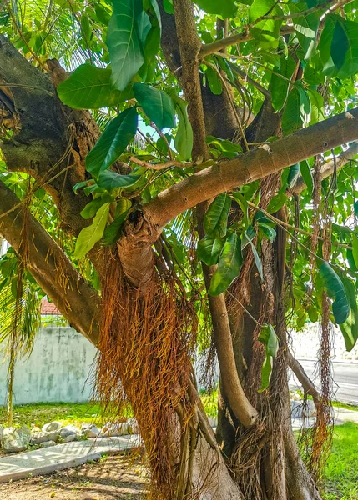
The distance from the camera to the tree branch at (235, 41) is 2.42 meters.
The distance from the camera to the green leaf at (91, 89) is 2.17 meters.
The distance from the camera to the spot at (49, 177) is 3.23 meters.
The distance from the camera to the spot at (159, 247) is 3.21 meters.
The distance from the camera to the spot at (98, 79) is 2.16 meters.
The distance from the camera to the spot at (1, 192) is 3.37 meters.
